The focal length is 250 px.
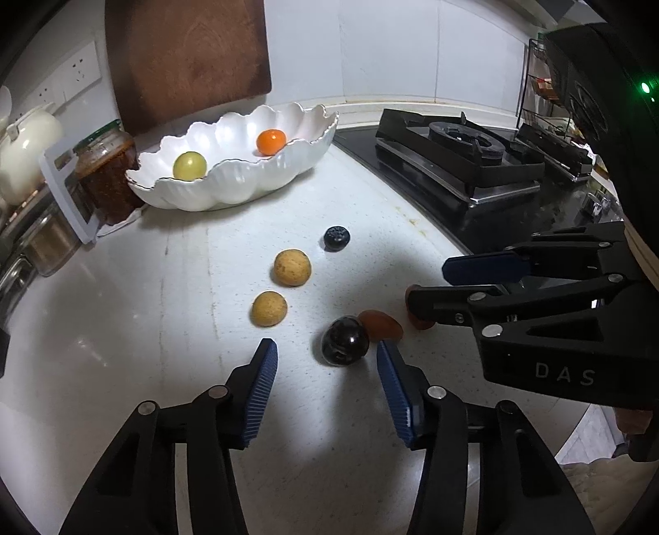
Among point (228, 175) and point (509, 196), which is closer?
point (228, 175)

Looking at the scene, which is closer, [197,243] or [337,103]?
[197,243]

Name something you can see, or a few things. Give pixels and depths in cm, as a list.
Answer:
- dark plum [345,340]: 12.8 cm

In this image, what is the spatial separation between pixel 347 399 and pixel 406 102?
60.2 cm

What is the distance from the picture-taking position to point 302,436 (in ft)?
0.382

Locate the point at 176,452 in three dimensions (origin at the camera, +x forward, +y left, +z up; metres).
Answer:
(0.105, 0.090, -0.104)

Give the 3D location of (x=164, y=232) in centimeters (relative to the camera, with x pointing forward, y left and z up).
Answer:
(24.4, 18.7, 5.4)

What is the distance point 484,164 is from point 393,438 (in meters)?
0.325

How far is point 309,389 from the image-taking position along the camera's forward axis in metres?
0.135

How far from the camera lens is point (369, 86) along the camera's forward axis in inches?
16.06

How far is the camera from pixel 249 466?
0.342 ft

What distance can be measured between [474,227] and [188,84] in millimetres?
449

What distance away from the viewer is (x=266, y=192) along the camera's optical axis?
0.817 ft

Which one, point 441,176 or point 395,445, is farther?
point 441,176

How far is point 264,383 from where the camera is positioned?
0.308 feet

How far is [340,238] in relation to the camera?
19.7cm

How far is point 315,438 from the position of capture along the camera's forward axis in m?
0.116

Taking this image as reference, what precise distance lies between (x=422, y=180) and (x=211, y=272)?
0.253 m
